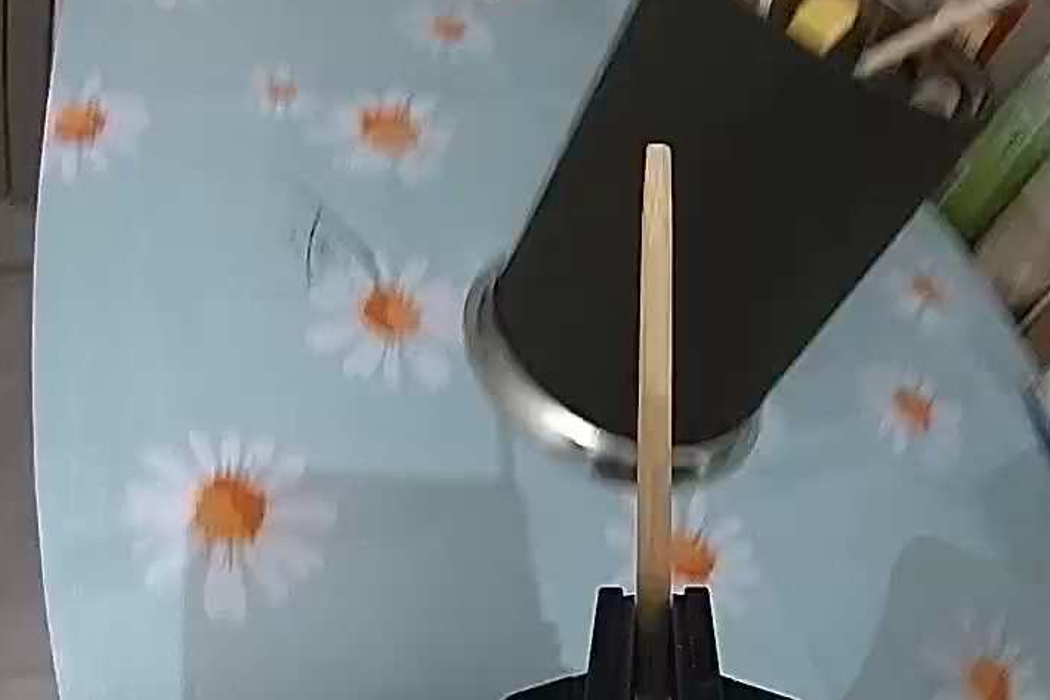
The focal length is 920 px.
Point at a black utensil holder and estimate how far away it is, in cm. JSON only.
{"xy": [731, 228], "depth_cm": 24.0}
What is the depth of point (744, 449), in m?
0.342
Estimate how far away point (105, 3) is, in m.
0.345
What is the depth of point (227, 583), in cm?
22.8
